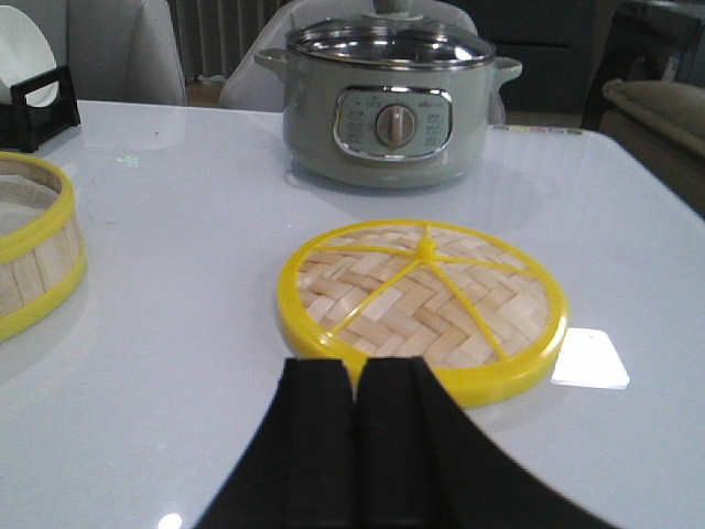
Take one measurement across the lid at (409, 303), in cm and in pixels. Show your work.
True span ≈ 20.7 cm
Endpoints: (281, 274), (561, 339)
Span in the image = √((561 - 281)² + (339 - 274)²) = 287 px
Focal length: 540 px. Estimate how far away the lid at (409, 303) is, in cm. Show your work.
Depth = focal length × true span / span in the image = 540 × 20.7 / 287 = 38.9 cm
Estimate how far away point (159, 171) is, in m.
0.63
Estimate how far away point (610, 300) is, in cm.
45.3
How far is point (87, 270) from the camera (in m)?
0.45
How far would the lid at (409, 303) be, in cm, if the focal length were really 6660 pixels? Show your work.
Depth = focal length × true span / span in the image = 6660 × 20.7 / 287 = 480.4 cm
